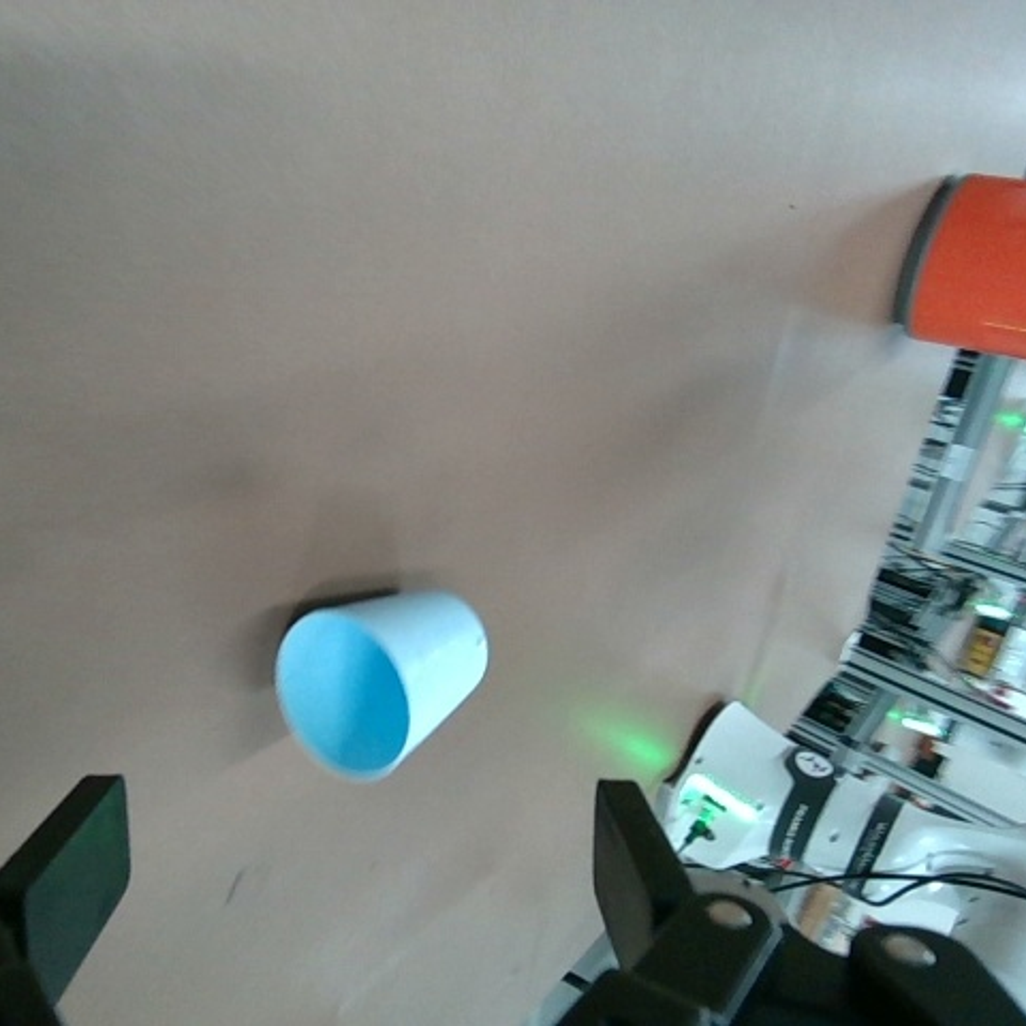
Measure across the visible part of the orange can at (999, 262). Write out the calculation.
Real span ≈ 17.7 cm
Edges: (990, 351), (1009, 181)
Apparent span = sqrt((1009 - 990)^2 + (351 - 181)^2) = 171 px
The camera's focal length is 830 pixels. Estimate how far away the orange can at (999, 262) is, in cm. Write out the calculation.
Distance = focal length * real span / apparent span = 830 * 17.7 / 171 = 85.9 cm
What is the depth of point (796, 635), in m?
1.204
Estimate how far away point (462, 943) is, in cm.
67.5
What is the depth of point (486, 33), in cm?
34.7
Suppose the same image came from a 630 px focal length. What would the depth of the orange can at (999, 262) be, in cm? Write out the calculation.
Distance = focal length * real span / apparent span = 630 * 17.7 / 171 = 65.2 cm
